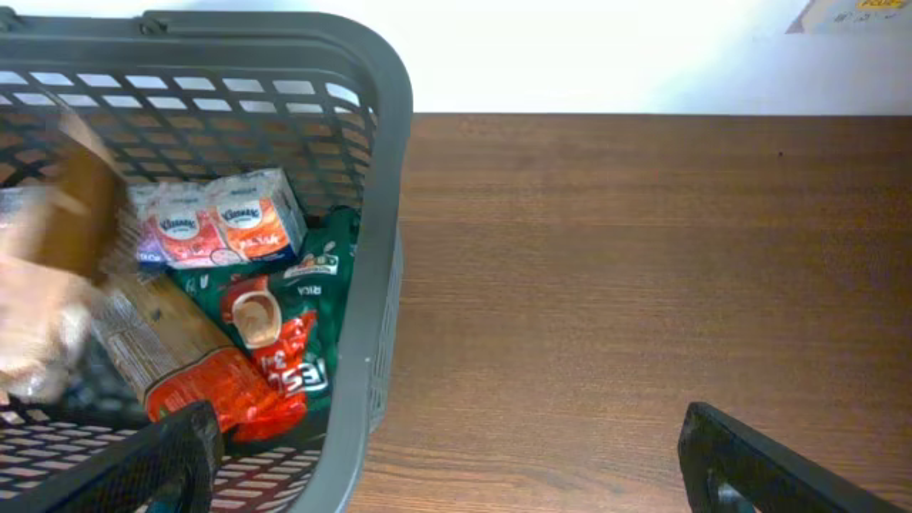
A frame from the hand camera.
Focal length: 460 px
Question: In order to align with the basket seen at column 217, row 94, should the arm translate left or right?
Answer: Left, that's it.

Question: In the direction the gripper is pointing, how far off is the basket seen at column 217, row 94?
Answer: Approx. 27.4 cm.

